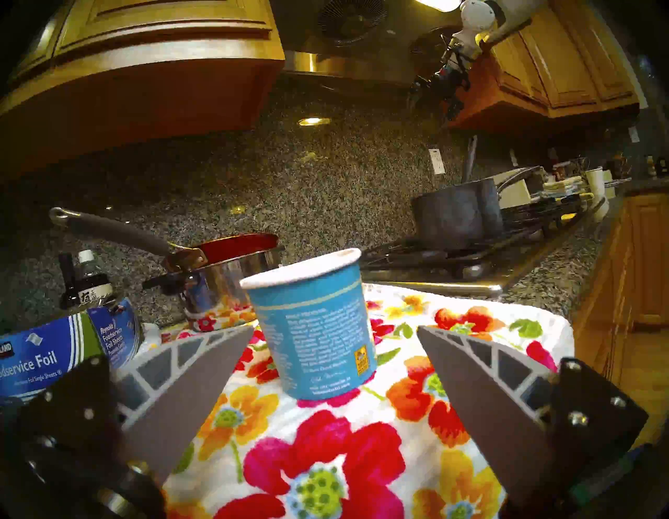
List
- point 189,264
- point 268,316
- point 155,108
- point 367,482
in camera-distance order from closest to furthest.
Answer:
1. point 367,482
2. point 268,316
3. point 189,264
4. point 155,108

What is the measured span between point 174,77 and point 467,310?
0.582 meters

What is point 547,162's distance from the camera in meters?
1.706

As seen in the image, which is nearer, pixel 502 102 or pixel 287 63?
pixel 287 63

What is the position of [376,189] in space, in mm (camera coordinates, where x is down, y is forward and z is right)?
(-254, 895, 155)

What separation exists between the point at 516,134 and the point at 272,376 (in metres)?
1.920

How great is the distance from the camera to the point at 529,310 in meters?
0.187

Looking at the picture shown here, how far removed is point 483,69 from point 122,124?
1255 millimetres

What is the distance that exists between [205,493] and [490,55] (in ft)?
4.583

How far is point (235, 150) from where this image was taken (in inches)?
26.27

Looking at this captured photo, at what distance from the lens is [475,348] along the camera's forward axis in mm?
83

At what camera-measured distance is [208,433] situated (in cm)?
13.9

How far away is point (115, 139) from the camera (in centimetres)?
49.6

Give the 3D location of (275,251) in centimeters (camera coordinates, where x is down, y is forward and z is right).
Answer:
(-1.6, 45.1, -10.4)

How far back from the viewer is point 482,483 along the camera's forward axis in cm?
7.8

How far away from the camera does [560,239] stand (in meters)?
0.358

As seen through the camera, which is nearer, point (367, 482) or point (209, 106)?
point (367, 482)
